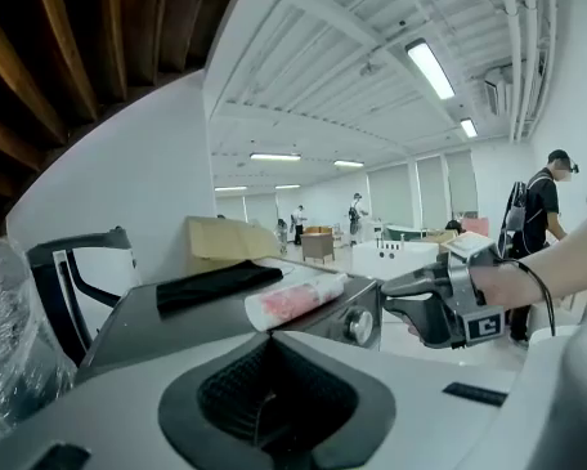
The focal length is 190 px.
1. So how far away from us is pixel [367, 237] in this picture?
19.5 feet.
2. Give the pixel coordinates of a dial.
[361, 327]
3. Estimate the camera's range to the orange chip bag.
I can't answer that: there isn't an orange chip bag in the photo.
